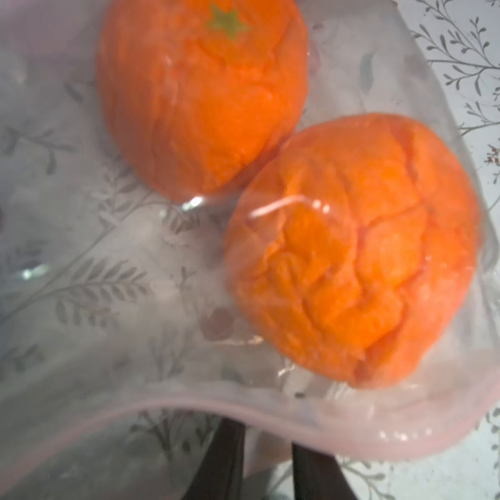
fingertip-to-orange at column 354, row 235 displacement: Right by 2.3 cm, up by 5.8 cm, forward by 0.5 cm.
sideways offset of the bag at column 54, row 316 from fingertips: Left by 6.8 cm.
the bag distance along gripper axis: 0.8 cm.
